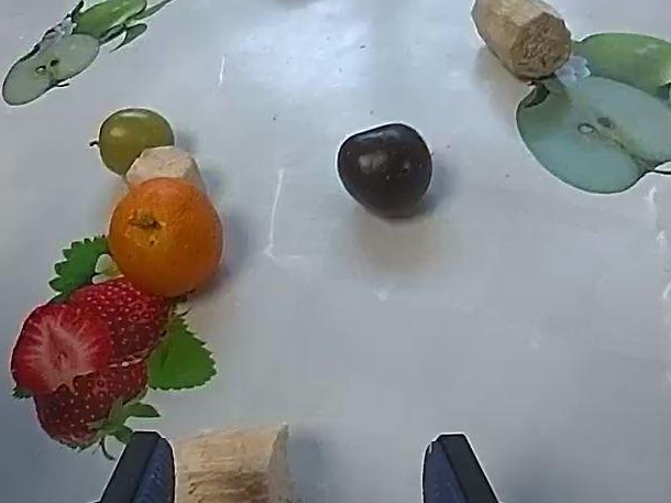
Query: Which half of the frame is the better place to drop a tool that must not touch the orange at [163, 236], left or right?
A. right
B. left
Result: A. right
Query: To slide the orange at [163, 236] to the nearest side edge of the photo, which way should it move, right or left?
A. right
B. left
Result: B. left
